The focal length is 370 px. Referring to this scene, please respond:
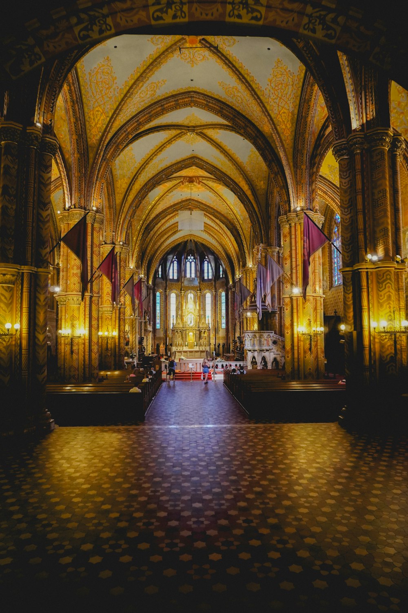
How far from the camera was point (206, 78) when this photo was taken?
651 inches

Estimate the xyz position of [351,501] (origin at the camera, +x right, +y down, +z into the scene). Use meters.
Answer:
(1.88, 2.50, 4.78)

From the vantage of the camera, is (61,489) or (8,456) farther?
(8,456)

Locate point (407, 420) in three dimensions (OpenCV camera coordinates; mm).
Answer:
(4461, 2487, 8172)

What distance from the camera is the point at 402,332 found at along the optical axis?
27.1 feet

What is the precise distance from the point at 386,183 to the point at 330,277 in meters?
17.4

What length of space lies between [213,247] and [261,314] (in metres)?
21.1

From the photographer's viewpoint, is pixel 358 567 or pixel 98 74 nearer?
pixel 358 567

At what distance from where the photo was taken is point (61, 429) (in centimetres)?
877

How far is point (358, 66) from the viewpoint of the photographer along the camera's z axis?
29.9ft

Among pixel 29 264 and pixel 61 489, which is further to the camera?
pixel 29 264

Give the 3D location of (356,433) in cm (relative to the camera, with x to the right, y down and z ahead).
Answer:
(332, 276, 810)

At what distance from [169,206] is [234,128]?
46.4ft

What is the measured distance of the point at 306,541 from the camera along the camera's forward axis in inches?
152

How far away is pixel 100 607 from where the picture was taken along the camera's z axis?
291 cm

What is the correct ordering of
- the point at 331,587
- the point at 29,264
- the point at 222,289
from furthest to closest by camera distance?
the point at 222,289
the point at 29,264
the point at 331,587

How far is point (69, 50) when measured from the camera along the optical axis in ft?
18.5

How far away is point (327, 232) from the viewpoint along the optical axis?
83.3 feet

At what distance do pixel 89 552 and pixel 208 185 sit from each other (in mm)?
28078

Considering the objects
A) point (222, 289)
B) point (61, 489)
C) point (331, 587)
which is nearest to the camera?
point (331, 587)

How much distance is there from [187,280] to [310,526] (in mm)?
43109

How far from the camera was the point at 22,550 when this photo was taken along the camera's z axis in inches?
146

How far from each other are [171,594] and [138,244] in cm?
2754
